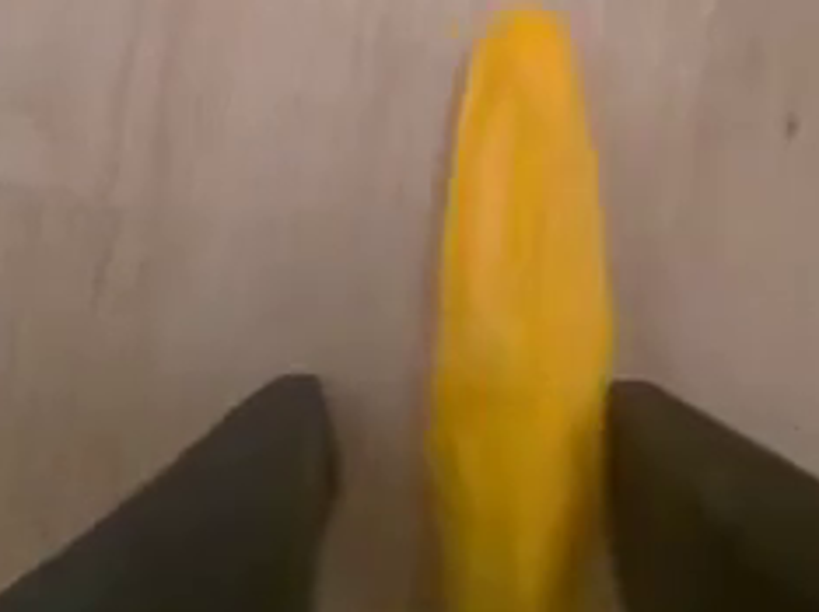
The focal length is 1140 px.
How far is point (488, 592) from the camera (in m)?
0.096
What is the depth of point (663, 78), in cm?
10.8
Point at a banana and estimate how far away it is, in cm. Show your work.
Position in the image: (519, 361)
Edge pixels: (433, 387), (608, 397)
Apparent size = √((608 − 433)² + (397 − 387)²) = 175 px
Physical size ≈ 1.5 cm
Distance = focal length × physical size / apparent size = 1140 × 1.5 / 175 = 9.8 cm
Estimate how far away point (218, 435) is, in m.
0.093
